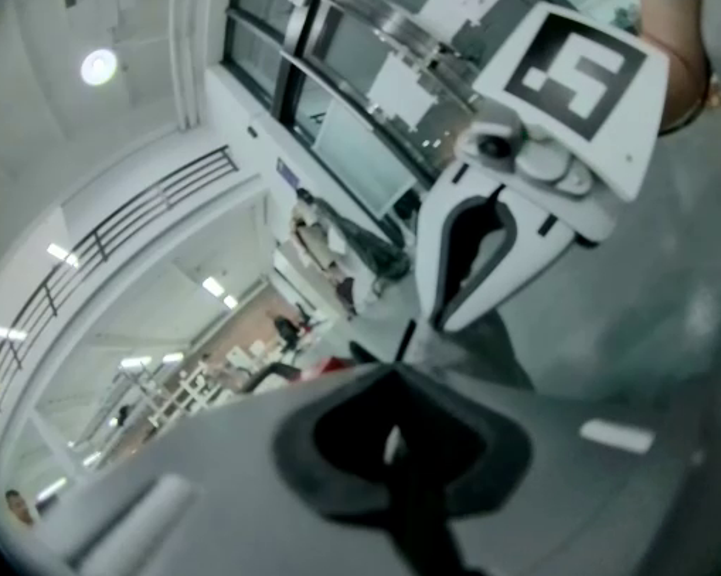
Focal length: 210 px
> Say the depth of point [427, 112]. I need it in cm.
129 centimetres
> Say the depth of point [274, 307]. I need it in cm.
624 centimetres
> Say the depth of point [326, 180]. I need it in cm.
248 centimetres
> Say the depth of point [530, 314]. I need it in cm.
52 centimetres
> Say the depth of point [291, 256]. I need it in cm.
346 centimetres
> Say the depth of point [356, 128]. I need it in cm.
187 centimetres
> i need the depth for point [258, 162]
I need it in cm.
298 centimetres
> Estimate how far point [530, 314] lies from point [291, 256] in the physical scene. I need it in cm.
342 centimetres
